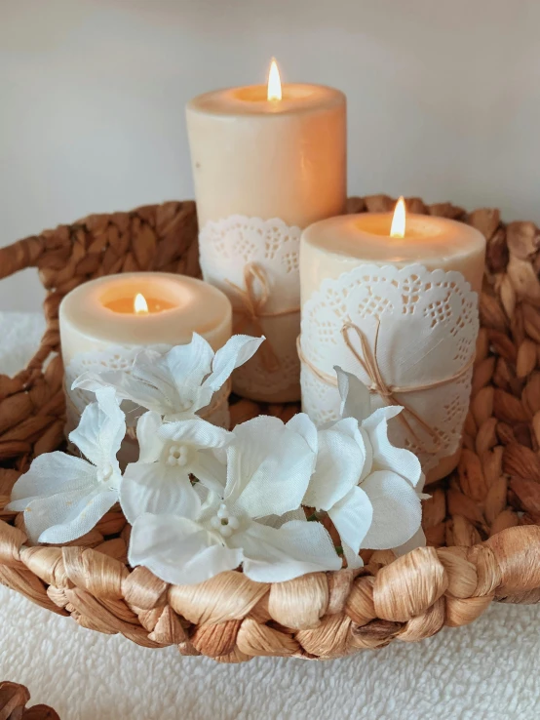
Question: Say whether the white flower petal at (178, 549) sits closer to the lens than the natural twine string at (380, 382) does. Return a boolean.
Answer: True

Question: What's the camera's distance to point (348, 300)? Tell me briefly.
Answer: Roughly 18.0 inches.

Question: What's the distance to the white lace doily wrapping at (403, 348) from the camera position? Tell me briefly.
Answer: It's roughly 18.0 inches from the lens.

Question: depth check: the white artificial flower at (244, 514) vs point (487, 87), which is farther
Tell me briefly.
Answer: Probably point (487, 87).

Question: Need depth of point (330, 44) from the camera. Tell me briefly.
Answer: The camera is 25.7 inches from point (330, 44).

Question: From the camera's point of view, is point (81, 253) more than 40 inches away? Return a boolean.
Answer: False

Question: Work out how far the white artificial flower at (244, 514) is from the natural twine string at (380, 382). Tell me briefly.
Answer: My estimate is 3.6 inches.

